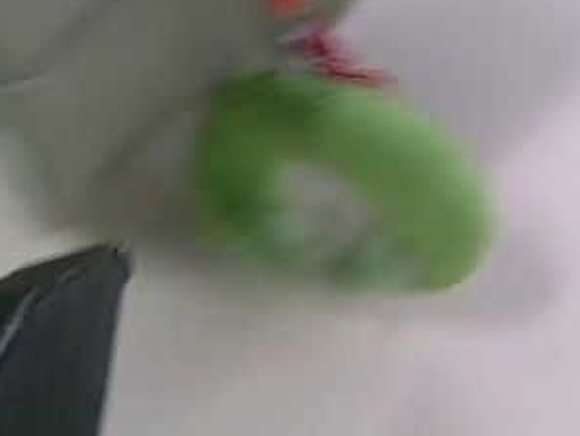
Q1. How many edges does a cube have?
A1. Twelve edges

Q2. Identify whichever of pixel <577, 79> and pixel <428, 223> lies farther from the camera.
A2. pixel <577, 79>

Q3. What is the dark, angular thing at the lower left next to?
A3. It is next to a pale, plain surface, below and to the left of a blurry green object.

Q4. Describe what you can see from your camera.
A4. The view is quite blurry, with a rounded, soft-looking green object in the middle that has a pale centre. Some red and orange bits show near the top beside a greyish shape, and the rest is mostly a pale surface. A dark, angular piece, probably part of the gripper, pokes in at the lower left.

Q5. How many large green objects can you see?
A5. There is one large green object in view.

